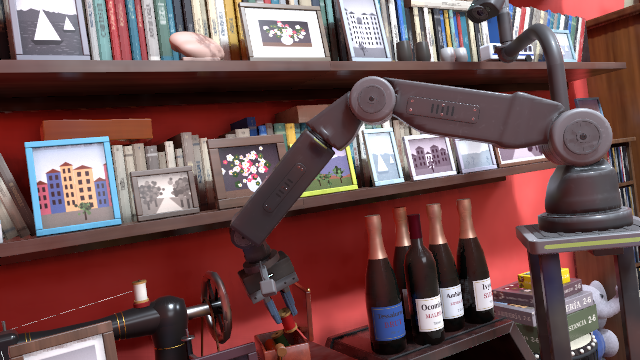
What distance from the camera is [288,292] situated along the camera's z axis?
99.4 cm

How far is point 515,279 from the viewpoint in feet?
5.856

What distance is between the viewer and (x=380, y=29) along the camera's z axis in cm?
130.6

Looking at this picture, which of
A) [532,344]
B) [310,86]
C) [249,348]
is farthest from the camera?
[532,344]

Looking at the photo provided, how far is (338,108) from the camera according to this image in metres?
0.870

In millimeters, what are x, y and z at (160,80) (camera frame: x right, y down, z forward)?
(-322, -201, 1065)

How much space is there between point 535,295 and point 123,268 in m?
0.835

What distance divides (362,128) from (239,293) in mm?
512

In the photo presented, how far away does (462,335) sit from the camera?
4.102ft

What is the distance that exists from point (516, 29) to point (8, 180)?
1468mm

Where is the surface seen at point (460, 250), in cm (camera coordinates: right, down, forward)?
(35.6, 17.9, 133.7)

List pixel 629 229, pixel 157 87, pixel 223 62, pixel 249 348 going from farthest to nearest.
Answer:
pixel 157 87
pixel 223 62
pixel 249 348
pixel 629 229

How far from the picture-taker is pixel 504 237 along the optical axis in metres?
1.770

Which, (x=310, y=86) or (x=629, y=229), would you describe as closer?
(x=629, y=229)

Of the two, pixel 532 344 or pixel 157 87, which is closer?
pixel 157 87

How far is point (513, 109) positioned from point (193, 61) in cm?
59.6

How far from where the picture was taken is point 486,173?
1.422 meters

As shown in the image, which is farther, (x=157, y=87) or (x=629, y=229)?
(x=157, y=87)

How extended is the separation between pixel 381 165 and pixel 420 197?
364mm

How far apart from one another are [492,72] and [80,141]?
1.110 m

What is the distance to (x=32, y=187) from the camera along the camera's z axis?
0.897 meters

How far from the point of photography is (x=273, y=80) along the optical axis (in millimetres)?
1215

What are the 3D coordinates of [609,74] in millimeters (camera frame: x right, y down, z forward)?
(1083, -395, 1973)
